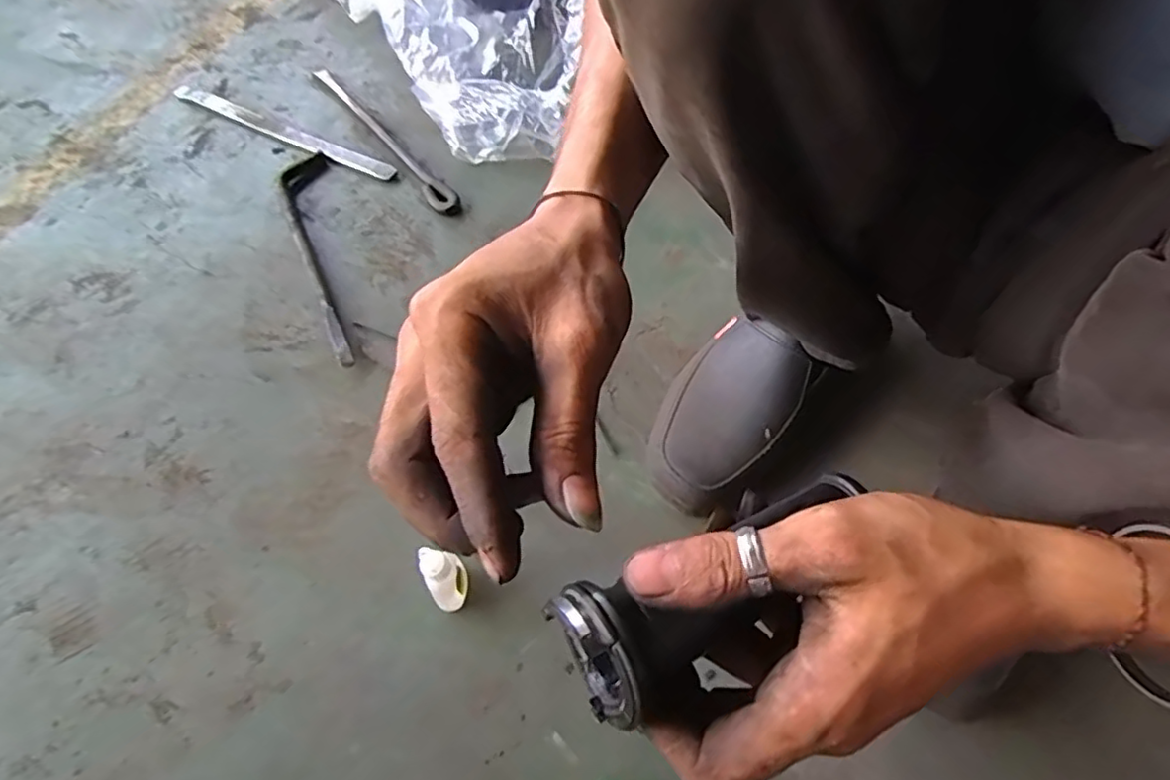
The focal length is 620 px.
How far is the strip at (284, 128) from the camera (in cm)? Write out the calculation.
Edge pixels: (178, 87), (395, 177)
Physical size ~ 25.5 cm
Size in the image = sqrt((395 - 178)**2 + (177 - 87)**2) = 235 px
Depth = focal length * physical size / size in the image = 620 * 25.5 / 235 = 67.3 cm
